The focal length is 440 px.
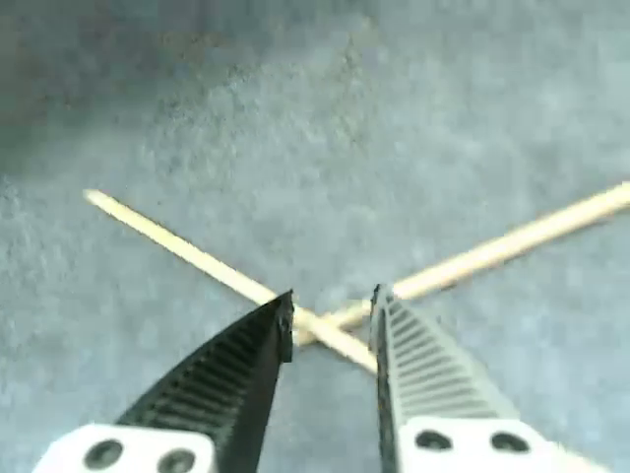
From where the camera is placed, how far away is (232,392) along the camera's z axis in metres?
0.093

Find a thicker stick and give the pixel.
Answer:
(512, 247)

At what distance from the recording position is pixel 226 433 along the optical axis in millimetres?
83

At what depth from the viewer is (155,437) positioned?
74 millimetres

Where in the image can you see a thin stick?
[176, 247]

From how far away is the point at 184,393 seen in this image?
9.2 cm

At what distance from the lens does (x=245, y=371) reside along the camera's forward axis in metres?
0.100

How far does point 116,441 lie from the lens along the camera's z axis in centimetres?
7.4

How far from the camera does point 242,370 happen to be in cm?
10.0
